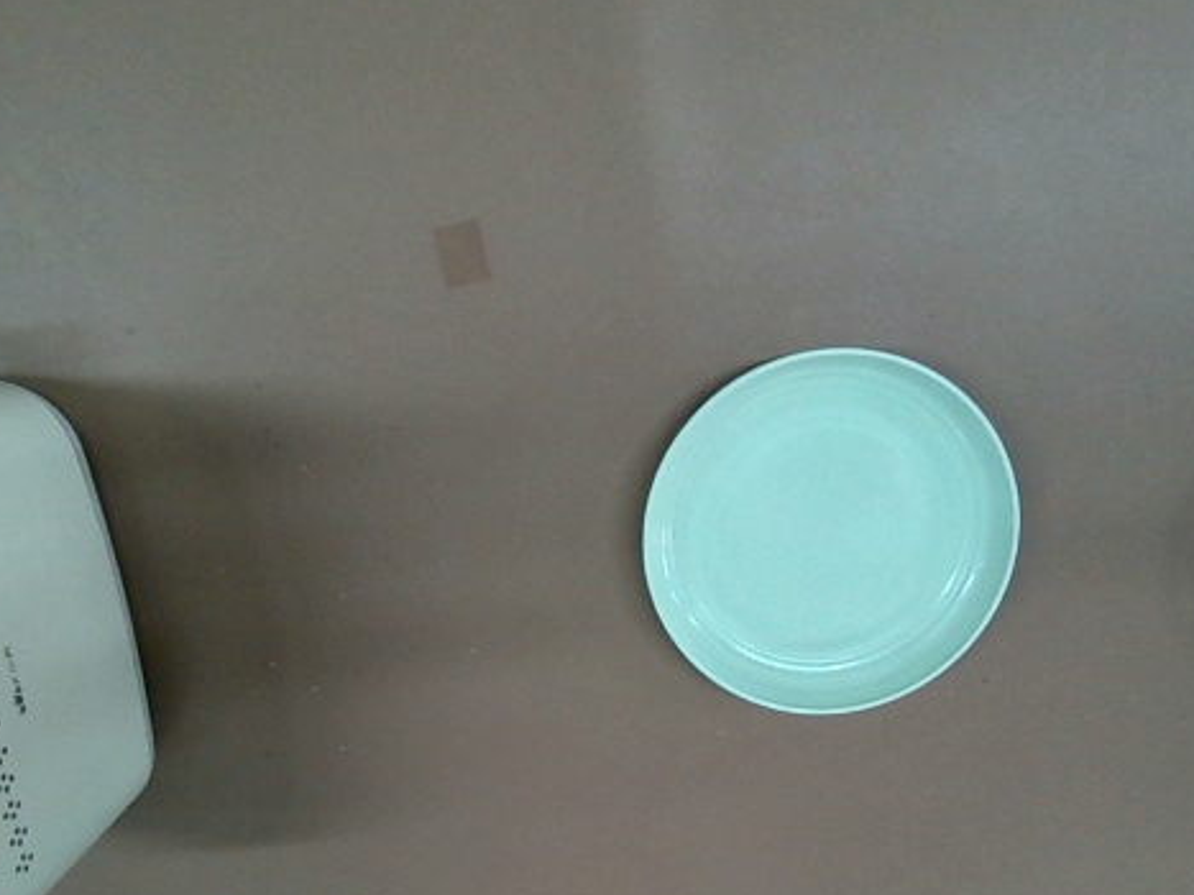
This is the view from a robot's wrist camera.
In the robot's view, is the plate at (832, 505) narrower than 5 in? nope
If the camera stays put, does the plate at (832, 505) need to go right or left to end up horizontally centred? left
